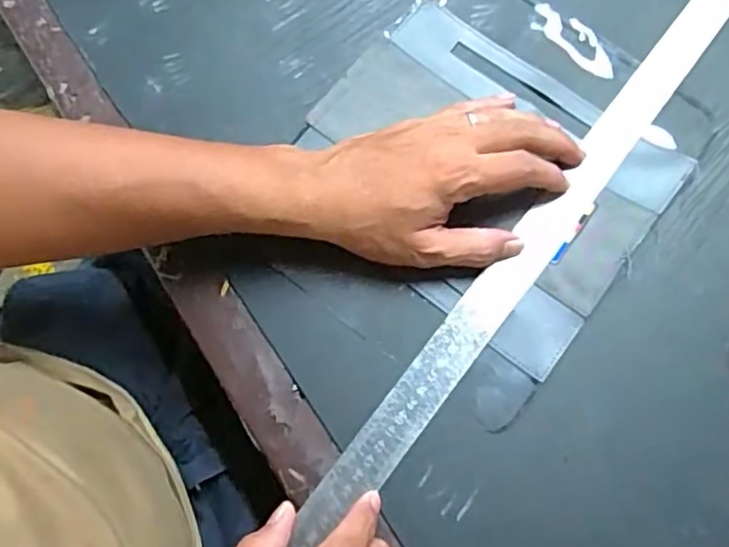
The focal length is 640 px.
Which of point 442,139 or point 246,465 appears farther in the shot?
point 246,465

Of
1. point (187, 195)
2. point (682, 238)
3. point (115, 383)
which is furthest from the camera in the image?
point (115, 383)

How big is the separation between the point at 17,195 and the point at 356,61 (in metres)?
0.220

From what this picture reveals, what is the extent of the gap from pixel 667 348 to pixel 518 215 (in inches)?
4.65

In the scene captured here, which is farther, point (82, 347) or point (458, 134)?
point (82, 347)

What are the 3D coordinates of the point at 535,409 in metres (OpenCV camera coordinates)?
(0.099, 0.078, 0.366)

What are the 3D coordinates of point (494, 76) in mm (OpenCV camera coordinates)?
(90, -136, 430)

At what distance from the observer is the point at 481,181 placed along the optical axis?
354 mm

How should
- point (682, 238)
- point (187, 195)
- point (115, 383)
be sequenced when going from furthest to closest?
point (115, 383) > point (682, 238) > point (187, 195)

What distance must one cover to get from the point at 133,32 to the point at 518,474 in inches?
15.44

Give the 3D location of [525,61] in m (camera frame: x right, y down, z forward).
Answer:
(0.112, -0.146, 0.428)

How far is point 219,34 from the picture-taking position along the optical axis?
1.490 ft

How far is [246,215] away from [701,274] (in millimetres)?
274

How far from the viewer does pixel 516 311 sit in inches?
15.01

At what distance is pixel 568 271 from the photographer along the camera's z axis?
0.384 meters

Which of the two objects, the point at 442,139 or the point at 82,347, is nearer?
the point at 442,139

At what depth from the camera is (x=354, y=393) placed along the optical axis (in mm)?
378

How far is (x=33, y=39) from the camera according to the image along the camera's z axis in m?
0.471

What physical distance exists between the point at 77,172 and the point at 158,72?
0.447ft

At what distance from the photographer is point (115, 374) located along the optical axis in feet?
1.515

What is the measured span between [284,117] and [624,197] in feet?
0.752

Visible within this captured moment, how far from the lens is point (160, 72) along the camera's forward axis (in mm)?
447

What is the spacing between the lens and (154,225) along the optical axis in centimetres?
36.2
